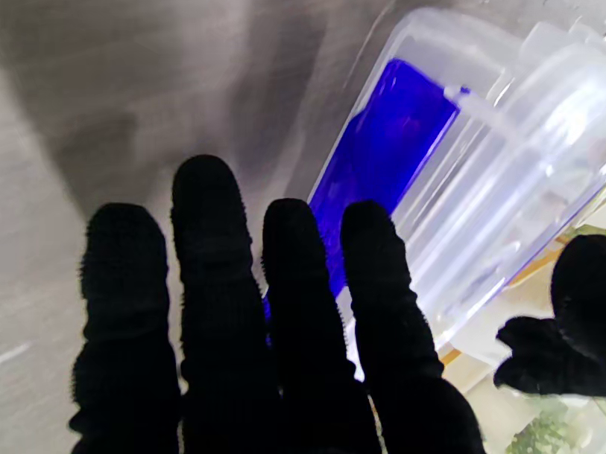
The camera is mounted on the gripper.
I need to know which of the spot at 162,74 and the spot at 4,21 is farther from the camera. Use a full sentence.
Of the two, the spot at 162,74 and the spot at 4,21, the farther is the spot at 162,74.
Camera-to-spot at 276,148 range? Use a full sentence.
Measured from the camera, the spot at 276,148 is 16.1 cm away.
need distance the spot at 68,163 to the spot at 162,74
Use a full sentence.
Measured point to point, the spot at 68,163 and the spot at 162,74 are 3.6 cm apart.
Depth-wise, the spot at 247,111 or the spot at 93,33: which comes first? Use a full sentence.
Looking at the spot at 247,111 and the spot at 93,33, what sits nearer the lens is the spot at 93,33.
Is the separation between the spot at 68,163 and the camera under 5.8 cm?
No
